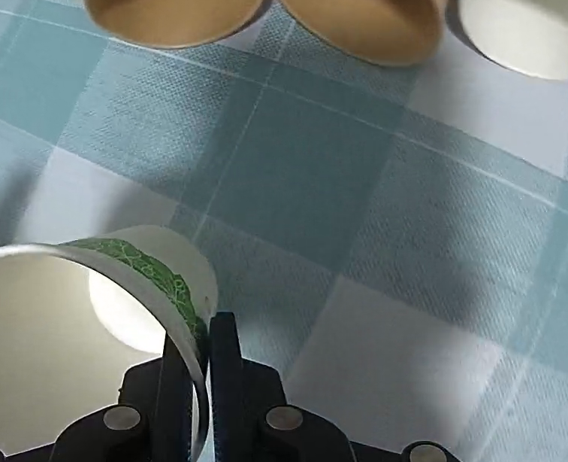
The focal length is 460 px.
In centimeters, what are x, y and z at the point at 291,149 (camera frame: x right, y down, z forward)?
(0.3, -3.3, 18.5)

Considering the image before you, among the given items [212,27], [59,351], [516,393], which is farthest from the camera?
[212,27]

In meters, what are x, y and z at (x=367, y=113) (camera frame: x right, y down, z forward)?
(0.035, -0.047, 0.183)

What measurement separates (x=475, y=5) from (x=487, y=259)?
100mm

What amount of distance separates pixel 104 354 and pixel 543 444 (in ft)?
0.595

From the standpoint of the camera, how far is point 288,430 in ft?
0.266

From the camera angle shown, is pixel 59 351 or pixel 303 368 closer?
pixel 59 351

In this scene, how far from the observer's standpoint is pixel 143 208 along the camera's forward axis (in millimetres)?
190

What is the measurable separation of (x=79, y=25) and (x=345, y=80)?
13.7 centimetres

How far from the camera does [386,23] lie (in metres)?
0.180

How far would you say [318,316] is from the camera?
0.177m

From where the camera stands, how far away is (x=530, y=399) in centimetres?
16.2

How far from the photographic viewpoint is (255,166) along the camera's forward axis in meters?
0.186

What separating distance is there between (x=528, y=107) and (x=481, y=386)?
11.4cm

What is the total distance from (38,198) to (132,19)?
95mm

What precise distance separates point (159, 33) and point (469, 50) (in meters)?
0.138

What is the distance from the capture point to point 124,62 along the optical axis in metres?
0.198

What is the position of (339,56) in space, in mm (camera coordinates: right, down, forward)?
(25, -73, 187)

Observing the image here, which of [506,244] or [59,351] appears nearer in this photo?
[59,351]

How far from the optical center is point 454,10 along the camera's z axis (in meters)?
0.182

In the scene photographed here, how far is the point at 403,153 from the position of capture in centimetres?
18.0

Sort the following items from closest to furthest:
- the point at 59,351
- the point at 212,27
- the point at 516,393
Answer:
the point at 59,351, the point at 516,393, the point at 212,27
